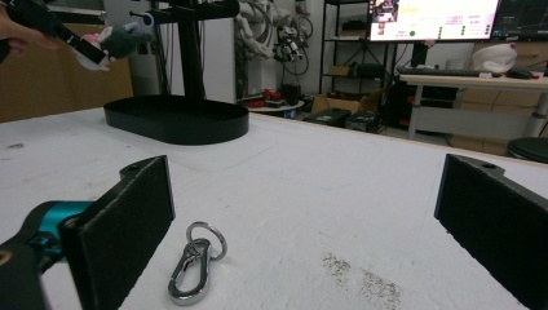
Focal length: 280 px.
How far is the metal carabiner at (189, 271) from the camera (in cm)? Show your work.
Actual size ≈ 2.0 cm
Opposite edges: (175, 270), (207, 273)
Size in pixels = √((207 − 175)² + (273 − 270)²) = 32 px
Distance = focal length × actual size / size in pixels = 280 × 2.0 / 32 = 17.5 cm
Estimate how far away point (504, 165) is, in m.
0.328
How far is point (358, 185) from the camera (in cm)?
28.2
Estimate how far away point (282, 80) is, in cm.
357.2
